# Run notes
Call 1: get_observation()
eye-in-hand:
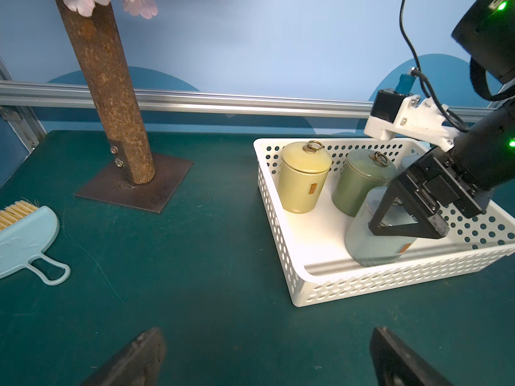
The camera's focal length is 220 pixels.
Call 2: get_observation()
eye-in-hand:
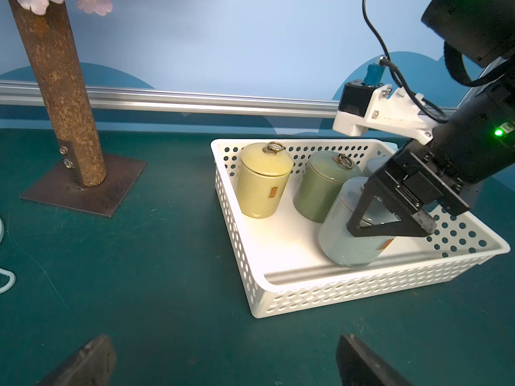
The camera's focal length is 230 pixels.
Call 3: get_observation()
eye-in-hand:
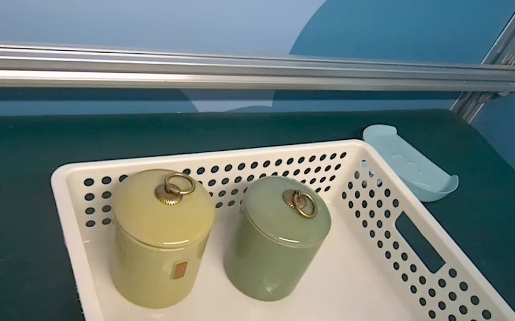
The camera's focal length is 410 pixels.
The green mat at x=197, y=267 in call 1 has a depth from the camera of 0.28 meters.
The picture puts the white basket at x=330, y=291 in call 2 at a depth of 0.26 meters.
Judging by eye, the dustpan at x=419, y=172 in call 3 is 0.62 meters from the camera.
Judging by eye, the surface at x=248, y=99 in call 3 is 0.60 meters from the camera.
